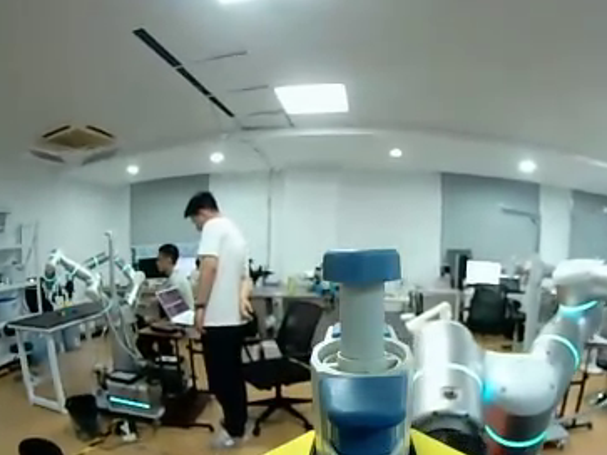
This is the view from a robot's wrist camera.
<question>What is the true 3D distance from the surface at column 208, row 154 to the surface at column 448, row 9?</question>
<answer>364.5 centimeters</answer>
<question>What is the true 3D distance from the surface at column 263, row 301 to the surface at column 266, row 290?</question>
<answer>28.1 centimeters</answer>
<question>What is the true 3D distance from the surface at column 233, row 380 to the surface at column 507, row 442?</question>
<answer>192.9 centimeters</answer>
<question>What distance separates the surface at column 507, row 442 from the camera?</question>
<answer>35.1 centimeters</answer>
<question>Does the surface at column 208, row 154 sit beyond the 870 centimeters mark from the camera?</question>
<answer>no</answer>
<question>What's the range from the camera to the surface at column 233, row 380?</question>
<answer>202.0 centimeters</answer>
